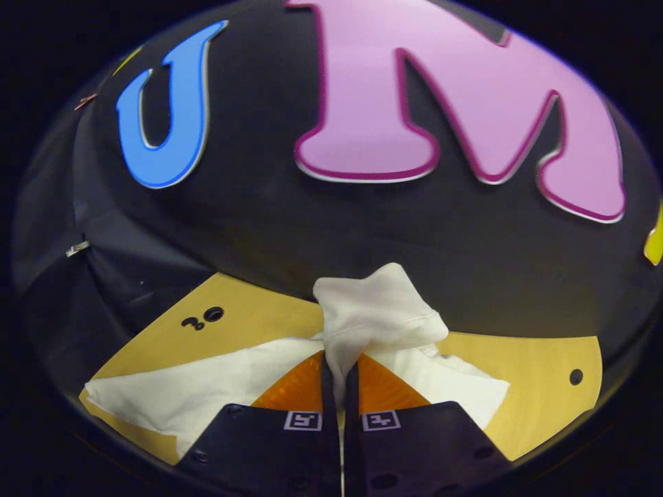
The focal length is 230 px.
Input: am i right that the spot at (164, 264) is further from camera than the spot at (398, 244)
Output: Yes.
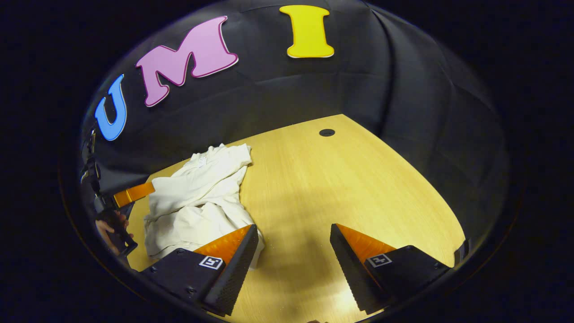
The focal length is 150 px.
Input: am i right that the spot at (271, 174) is further from camera than the spot at (373, 109)
Output: No.
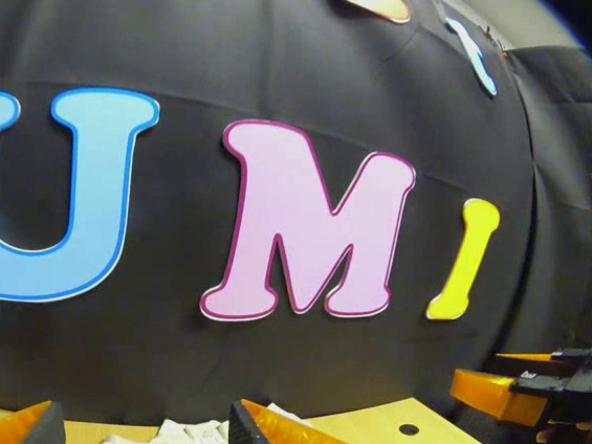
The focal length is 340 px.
Input: am i right that the spot at (277, 67) is further from camera than the spot at (40, 203)
Output: Yes.
